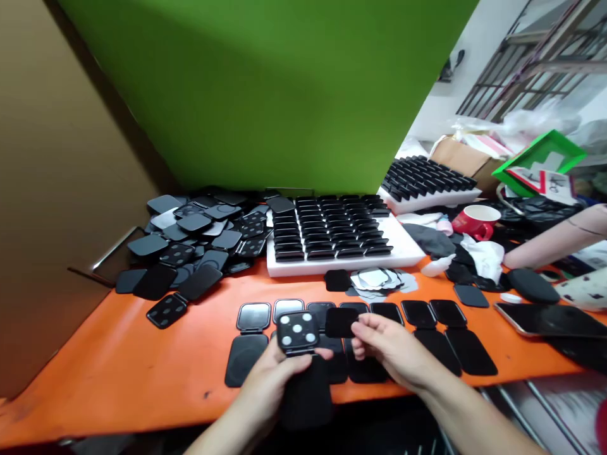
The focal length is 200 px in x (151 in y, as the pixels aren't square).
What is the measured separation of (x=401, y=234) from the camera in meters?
0.493

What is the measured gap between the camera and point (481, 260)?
1.543ft

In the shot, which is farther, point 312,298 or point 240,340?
point 312,298

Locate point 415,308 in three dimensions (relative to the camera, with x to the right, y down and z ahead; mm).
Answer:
(227, 216, 397)

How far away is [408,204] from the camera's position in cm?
62.0

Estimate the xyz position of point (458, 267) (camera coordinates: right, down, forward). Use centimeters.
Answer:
(37.9, 13.2, 47.6)

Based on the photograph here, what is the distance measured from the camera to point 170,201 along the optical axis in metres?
0.499

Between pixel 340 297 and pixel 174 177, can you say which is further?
pixel 174 177

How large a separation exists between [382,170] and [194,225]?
52.8 cm

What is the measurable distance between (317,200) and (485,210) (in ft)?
1.484

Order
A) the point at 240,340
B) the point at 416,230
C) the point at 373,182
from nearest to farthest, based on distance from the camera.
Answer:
the point at 240,340 → the point at 416,230 → the point at 373,182

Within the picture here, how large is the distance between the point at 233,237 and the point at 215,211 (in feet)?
0.360

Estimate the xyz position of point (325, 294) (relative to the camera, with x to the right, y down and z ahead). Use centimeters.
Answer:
(4.7, 18.5, 41.2)

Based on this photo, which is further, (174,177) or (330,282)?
(174,177)

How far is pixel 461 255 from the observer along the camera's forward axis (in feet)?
1.649

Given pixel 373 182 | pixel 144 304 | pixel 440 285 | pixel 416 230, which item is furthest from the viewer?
pixel 373 182

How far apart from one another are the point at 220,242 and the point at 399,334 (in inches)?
15.35

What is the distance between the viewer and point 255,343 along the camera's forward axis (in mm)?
335

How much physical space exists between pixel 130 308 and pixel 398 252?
21.84 inches

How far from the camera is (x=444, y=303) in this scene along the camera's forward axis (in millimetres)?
406

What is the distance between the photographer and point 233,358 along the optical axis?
1.048ft

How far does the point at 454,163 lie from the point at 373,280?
0.676 meters

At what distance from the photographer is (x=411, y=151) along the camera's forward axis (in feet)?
2.741
